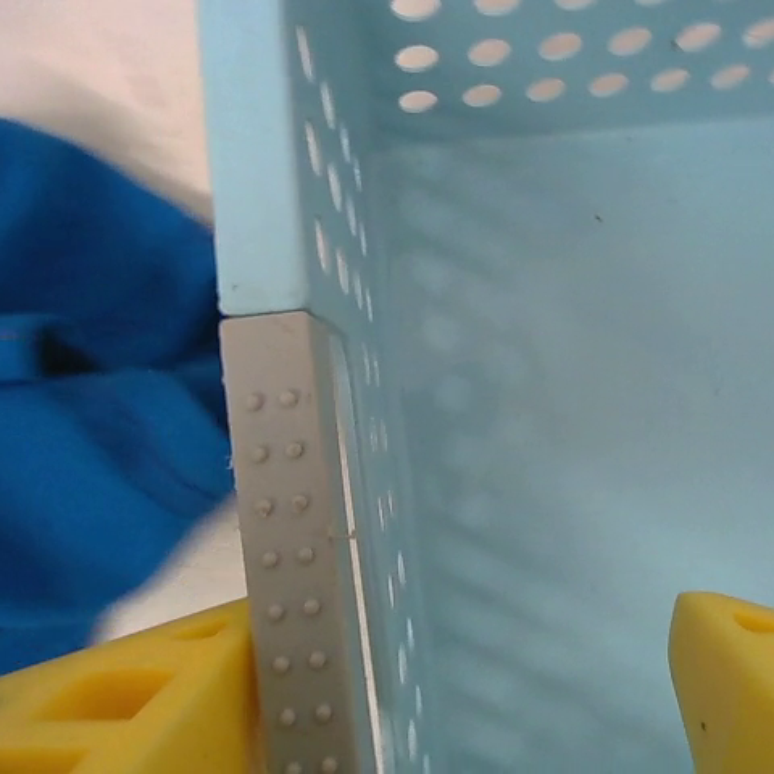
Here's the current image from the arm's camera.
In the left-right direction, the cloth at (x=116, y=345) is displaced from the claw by three inches to the left.
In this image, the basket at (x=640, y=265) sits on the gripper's right.
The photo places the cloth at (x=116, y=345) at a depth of six inches.
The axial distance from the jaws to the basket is four inches.
